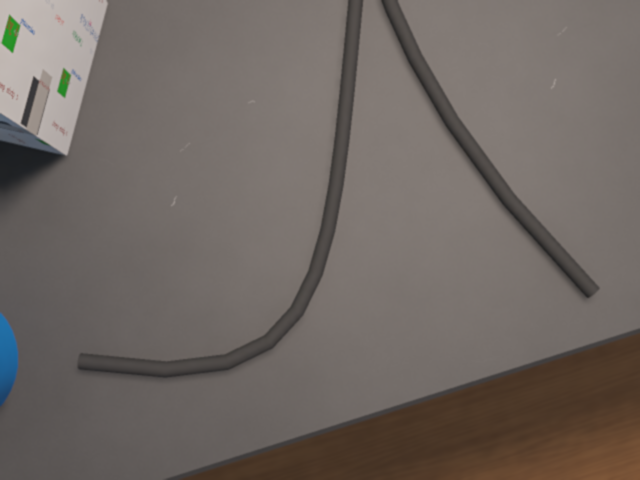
- how far away is point [506, 234] from the camera in this shot
Report lengths in centimetres. Just the number.
= 33.1
- How far away does point [317, 280] sit from the point where this was shot (centimetres)? Just the number.
= 32.4
- Report the depth value at point [81, 460]. Report lengths in centimetres. Just the number.
= 32.3
- How far away from the viewer does point [99, 22] sit (centimetres)? Just the number.
= 33.4
- Depth to point [54, 374], please. Report lengths in centimetres. Just the number.
= 32.6
